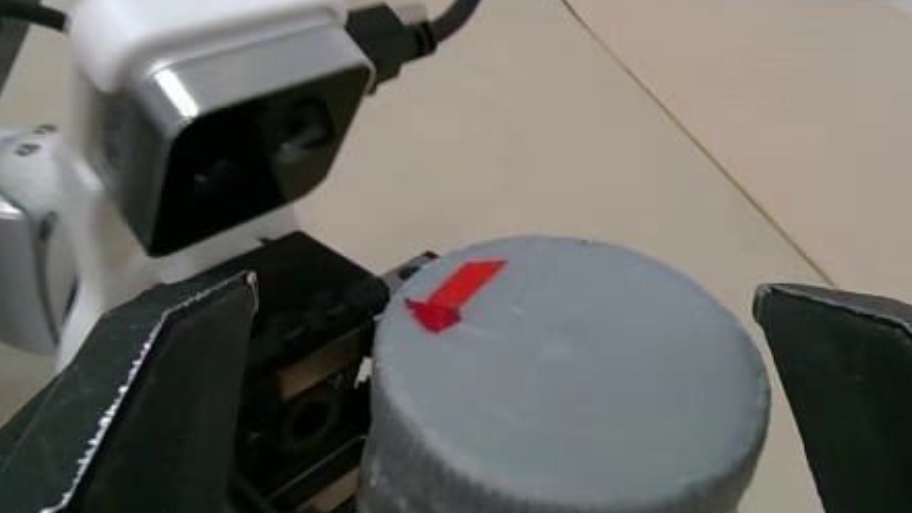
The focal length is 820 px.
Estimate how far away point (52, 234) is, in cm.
20.1
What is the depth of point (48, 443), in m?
0.062
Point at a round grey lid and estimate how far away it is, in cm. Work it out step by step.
Position in the image: (571, 400)
Edge pixels: (373, 388), (767, 406)
Span in pixels = √((767 − 373)² + (406 − 388)²) = 394 px
Actual span ≈ 4.2 cm
Distance = focal length × actual span / span in pixels = 820 × 4.2 / 394 = 8.7 cm
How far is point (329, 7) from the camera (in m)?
0.139
